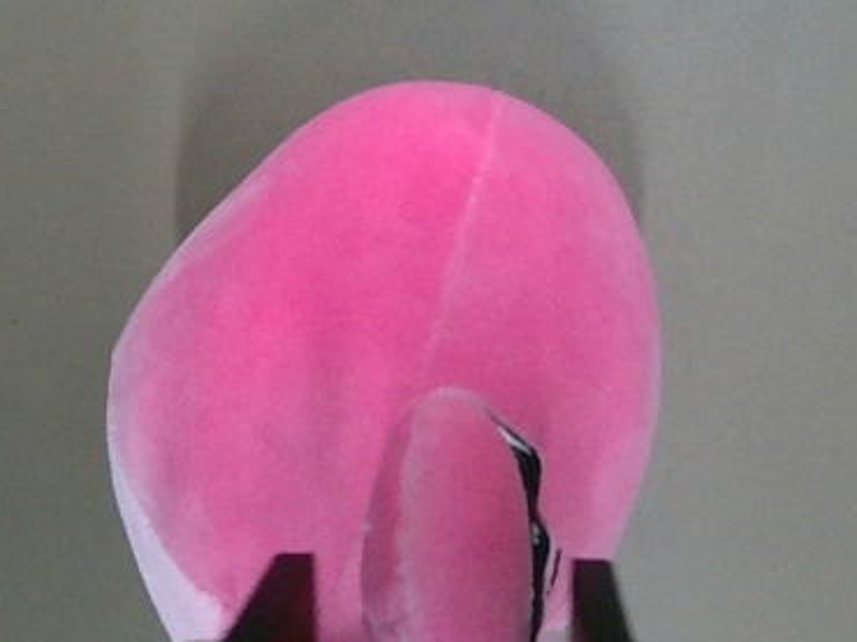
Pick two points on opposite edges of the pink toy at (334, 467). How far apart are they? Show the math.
Real span ≈ 11.7 cm
Edges: (114, 467), (642, 467)
Span in pixels = 642 - 114 = 528 px
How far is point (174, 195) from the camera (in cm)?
29.9
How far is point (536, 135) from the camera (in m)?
0.222
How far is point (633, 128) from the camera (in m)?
0.285
